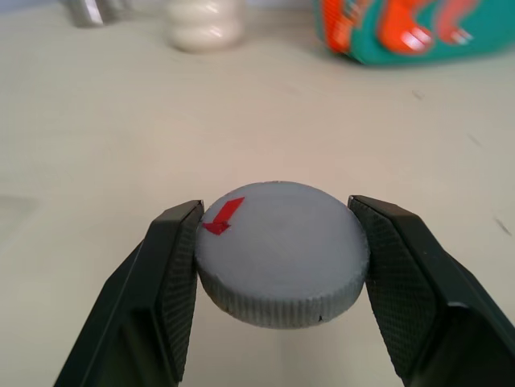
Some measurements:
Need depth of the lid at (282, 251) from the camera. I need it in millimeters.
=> 78 millimeters
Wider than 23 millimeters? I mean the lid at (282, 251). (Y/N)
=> Y
